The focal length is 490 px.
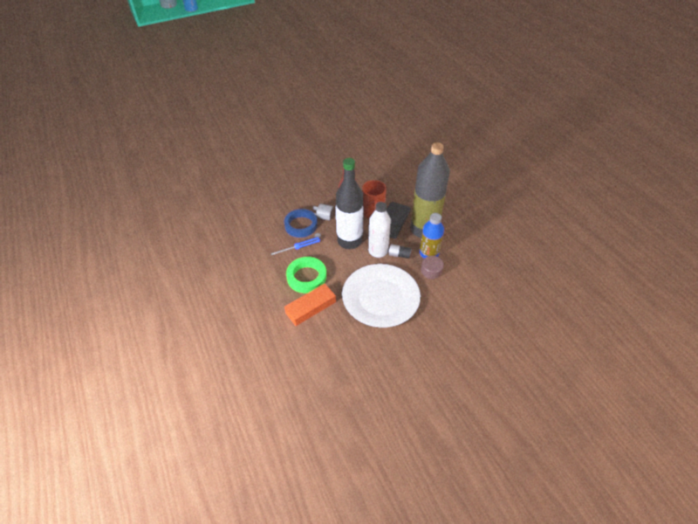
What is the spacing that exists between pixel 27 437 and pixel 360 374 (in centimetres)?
77.5

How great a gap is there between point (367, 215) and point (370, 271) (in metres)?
0.224

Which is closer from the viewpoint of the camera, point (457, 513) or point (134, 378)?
point (457, 513)

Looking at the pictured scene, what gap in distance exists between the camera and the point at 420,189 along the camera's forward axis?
4.448ft

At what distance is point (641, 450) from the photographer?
1.077 metres

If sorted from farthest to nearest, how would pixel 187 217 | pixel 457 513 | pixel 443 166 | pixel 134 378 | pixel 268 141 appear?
1. pixel 268 141
2. pixel 187 217
3. pixel 443 166
4. pixel 134 378
5. pixel 457 513

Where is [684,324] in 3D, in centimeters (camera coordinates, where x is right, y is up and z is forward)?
(88.7, -16.5, 128.5)

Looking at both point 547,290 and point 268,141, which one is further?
point 268,141

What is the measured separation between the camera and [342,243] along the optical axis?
4.753 ft

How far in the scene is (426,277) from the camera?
4.558 feet

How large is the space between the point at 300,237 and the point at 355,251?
0.178 m

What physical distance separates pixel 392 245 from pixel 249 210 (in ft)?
1.602

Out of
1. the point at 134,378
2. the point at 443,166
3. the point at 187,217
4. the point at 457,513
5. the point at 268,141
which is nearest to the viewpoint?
the point at 457,513

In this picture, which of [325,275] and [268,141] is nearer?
[325,275]

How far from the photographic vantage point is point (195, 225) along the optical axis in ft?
5.013

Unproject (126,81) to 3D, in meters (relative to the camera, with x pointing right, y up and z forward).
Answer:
(-0.950, 0.771, 2.078)

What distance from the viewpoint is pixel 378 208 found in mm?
1312

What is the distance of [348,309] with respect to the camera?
1301mm

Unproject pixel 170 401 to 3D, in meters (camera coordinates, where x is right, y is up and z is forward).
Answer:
(-0.425, -0.331, 1.157)

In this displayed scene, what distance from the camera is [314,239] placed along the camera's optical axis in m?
1.463

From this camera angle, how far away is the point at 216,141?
1.807 meters

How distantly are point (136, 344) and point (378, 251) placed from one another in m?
0.700

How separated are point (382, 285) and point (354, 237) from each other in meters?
0.166
